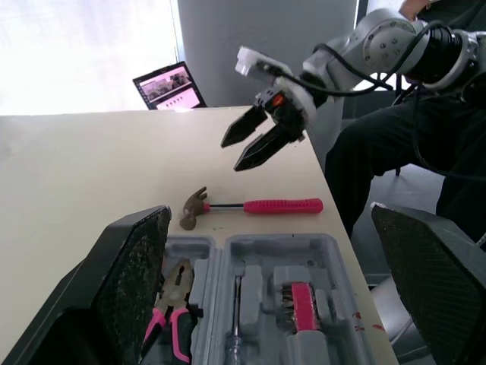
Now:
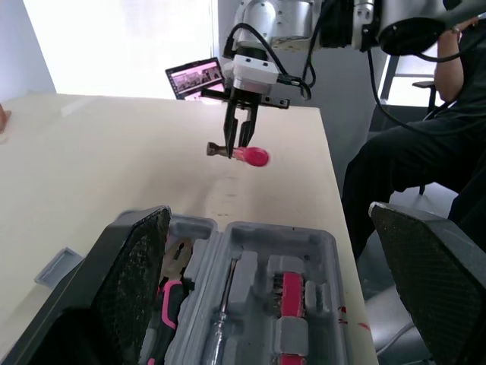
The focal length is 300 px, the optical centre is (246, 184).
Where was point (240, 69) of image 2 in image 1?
moved
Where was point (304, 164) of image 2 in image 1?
[291, 165]
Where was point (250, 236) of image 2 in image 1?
[249, 248]
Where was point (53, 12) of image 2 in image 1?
[3, 28]
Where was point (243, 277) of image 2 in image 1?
[251, 295]
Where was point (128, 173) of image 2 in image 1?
[111, 196]
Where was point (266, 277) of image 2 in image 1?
[274, 290]
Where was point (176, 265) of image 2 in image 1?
[179, 292]
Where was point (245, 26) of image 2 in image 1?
moved
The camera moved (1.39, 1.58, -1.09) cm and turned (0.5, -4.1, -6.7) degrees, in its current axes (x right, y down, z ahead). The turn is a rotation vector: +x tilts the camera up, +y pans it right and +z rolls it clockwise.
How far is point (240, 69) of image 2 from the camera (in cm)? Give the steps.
Same point in image 1: it moved, so can't triangulate
Estimated depth ≈ 32.7 cm
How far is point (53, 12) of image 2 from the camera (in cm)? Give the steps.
Same point in image 1: (3, 28)
Lens distortion: too large to triangulate
Estimated depth ≈ 79.2 cm
